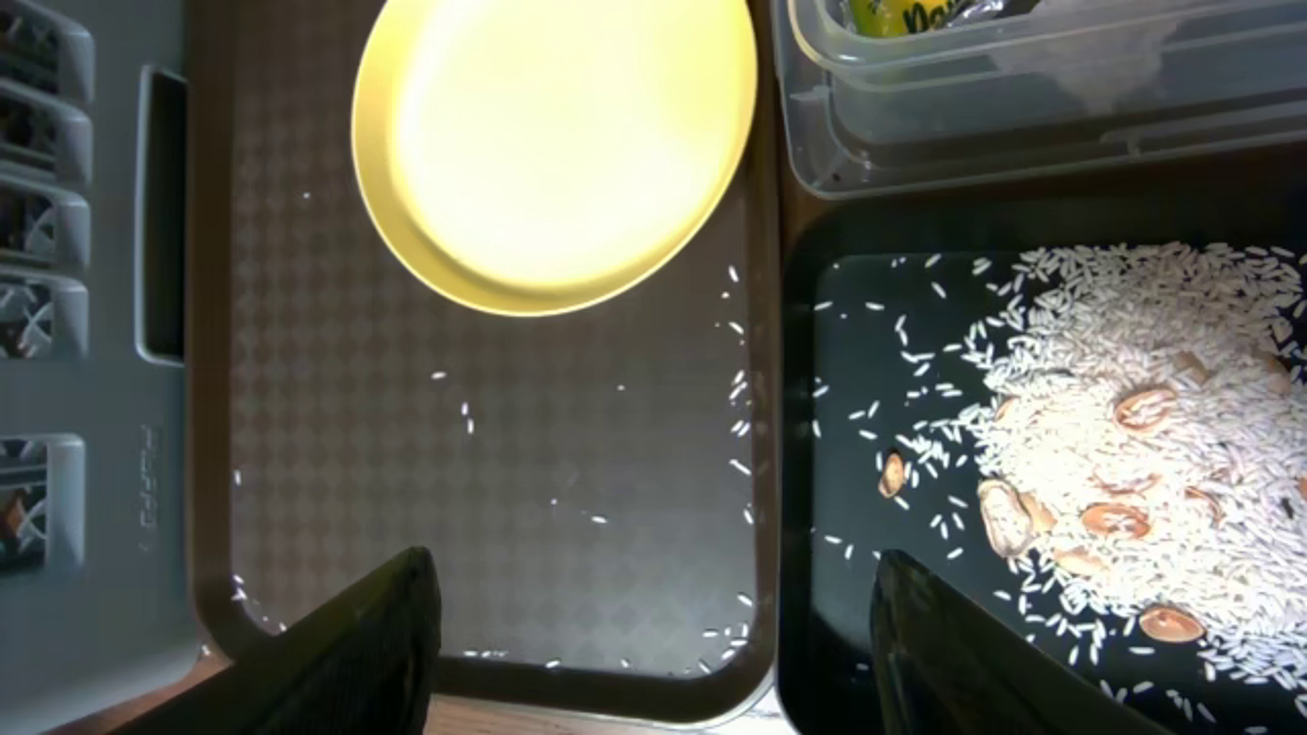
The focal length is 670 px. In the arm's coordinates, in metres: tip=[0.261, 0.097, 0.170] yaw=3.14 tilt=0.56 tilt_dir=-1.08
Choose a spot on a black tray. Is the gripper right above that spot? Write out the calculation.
Black tray: at (842, 344)
Going straight down, the gripper lands at: (772, 482)
Offset right in the image ≈ 0.026 m
Offset up in the image ≈ 0.053 m
Image right, in the arm's axes = (cos(yaw), sin(yaw)) = (cos(3.14), sin(3.14)) = (-1.000, 0.002)
Image up, in the arm's axes = (-sin(yaw), cos(yaw)) = (-0.002, -1.000)
Move = offset right × image right + offset up × image up = 0.026 × (-1.000, 0.002) + 0.053 × (-0.002, -1.000) = (-0.026, -0.053) m
Target = tip + move = (0.261, 0.097) + (-0.026, -0.053) = (0.235, 0.044) m
Length of the move = √((-0.026)² + (-0.053)²) = 0.059 m
Lined up (within 0.02 m)? 0.059 ≥ 0.02, so no
